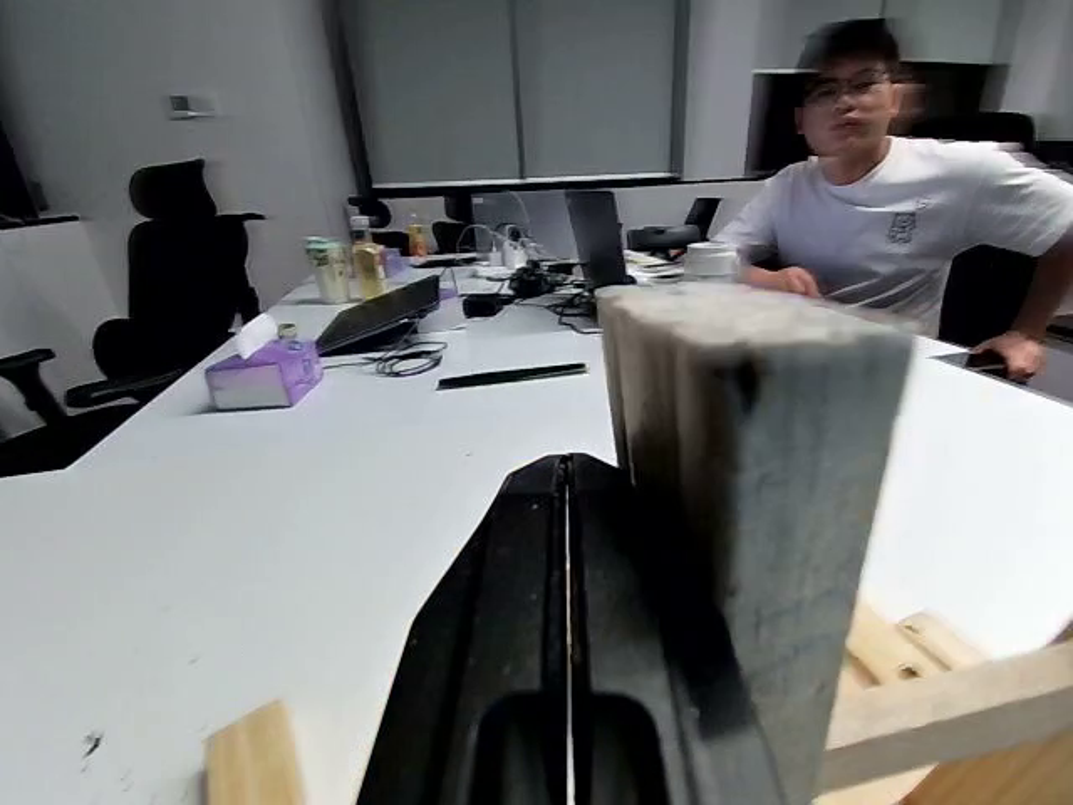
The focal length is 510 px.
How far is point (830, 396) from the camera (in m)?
0.059
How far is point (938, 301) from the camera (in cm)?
112.6
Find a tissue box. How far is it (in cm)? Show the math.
Location: (277, 376)
Endpoints: (256, 352), (274, 406)
Apparent size = √((274 − 256)² + (406 − 352)²) = 57 px
Real size ≈ 6.8 cm
Depth = focal length × real size ÷ apparent size = 510 × 6.8 ÷ 57 = 60.8 cm
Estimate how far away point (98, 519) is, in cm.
43.1
